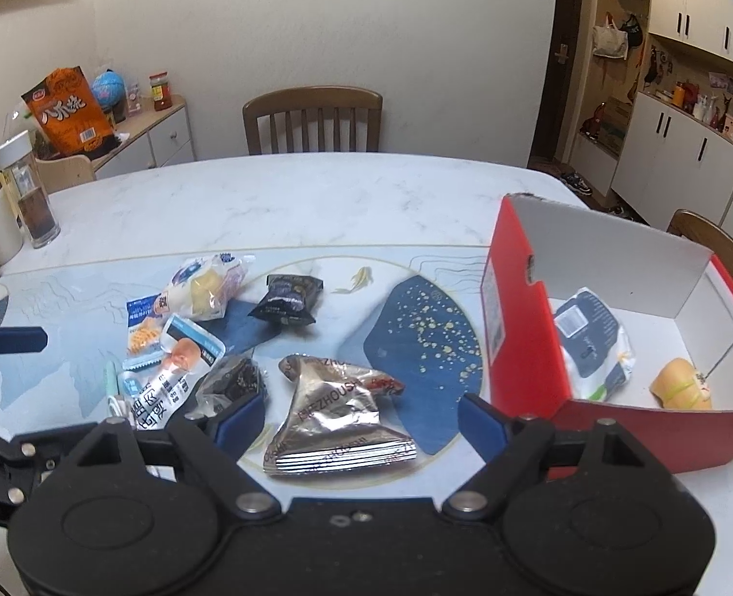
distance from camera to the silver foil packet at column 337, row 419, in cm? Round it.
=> 21 cm, roughly.
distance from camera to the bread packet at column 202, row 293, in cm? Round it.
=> 29 cm, roughly.
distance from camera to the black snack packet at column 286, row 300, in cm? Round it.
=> 30 cm, roughly.
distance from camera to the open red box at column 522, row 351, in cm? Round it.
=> 21 cm, roughly.
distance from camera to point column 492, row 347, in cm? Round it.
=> 29 cm, roughly.
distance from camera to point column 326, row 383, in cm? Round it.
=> 22 cm, roughly.
